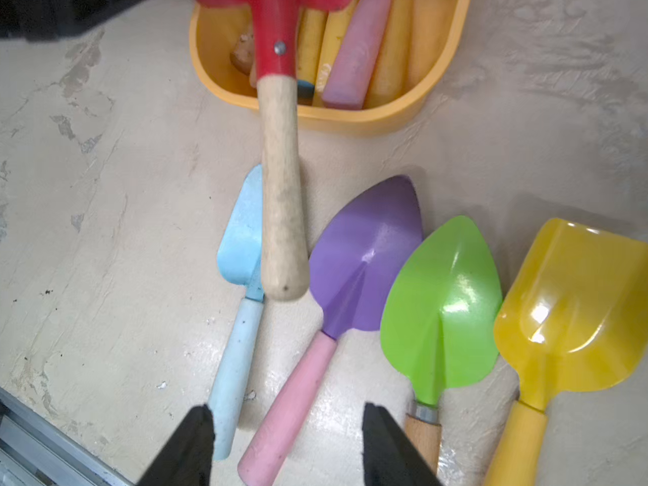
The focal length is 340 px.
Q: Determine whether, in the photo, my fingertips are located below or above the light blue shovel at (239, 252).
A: In the photo, the fingertips are below the light blue shovel at (239, 252).
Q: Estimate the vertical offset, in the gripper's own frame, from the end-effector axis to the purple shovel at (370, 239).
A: The up/down offset of the purple shovel at (370, 239) from the tool axis, in the gripper's own frame, is 0.022 meters down.
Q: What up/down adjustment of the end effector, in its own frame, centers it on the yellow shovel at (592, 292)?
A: The gripper's vertical error to the yellow shovel at (592, 292), expressed in its own frame, is 0.025 meters down.
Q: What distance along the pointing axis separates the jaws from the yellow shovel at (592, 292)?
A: Estimated 0.098 meters.
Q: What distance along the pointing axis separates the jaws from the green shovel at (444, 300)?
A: Estimated 0.122 meters.
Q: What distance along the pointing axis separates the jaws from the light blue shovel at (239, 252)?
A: Estimated 0.173 meters.
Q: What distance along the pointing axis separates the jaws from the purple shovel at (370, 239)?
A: Estimated 0.151 meters.
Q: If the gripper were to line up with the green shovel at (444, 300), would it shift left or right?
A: The answer is right.
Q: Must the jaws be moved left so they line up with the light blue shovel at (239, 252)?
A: yes
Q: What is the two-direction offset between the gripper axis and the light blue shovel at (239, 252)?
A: Go 0.038 meters to the left and 0.044 meters down.
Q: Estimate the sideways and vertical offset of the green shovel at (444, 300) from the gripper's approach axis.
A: To line the gripper up with the green shovel at (444, 300) in its own frame, it should move 0.104 meters to the right and 0.048 meters down.
